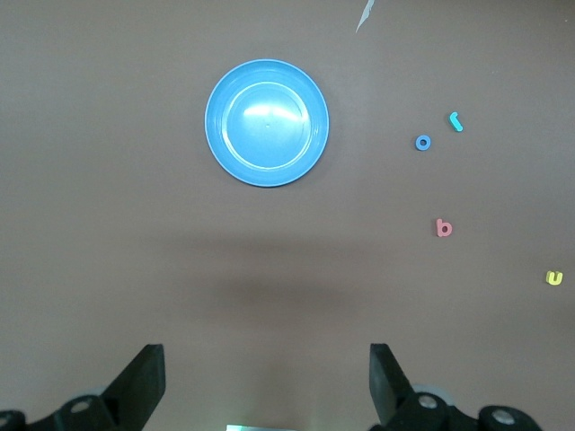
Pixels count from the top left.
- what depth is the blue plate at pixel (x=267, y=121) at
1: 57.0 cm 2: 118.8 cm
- 1
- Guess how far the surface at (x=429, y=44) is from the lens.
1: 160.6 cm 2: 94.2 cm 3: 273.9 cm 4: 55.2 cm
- 4
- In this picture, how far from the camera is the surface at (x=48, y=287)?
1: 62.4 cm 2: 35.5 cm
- 1
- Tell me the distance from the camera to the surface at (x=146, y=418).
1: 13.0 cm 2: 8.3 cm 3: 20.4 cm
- 1
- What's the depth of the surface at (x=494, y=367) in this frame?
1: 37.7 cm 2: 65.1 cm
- 2
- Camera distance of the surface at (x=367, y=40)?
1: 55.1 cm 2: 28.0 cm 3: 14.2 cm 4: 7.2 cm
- 1
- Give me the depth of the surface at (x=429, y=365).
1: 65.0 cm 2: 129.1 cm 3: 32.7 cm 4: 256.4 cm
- 1
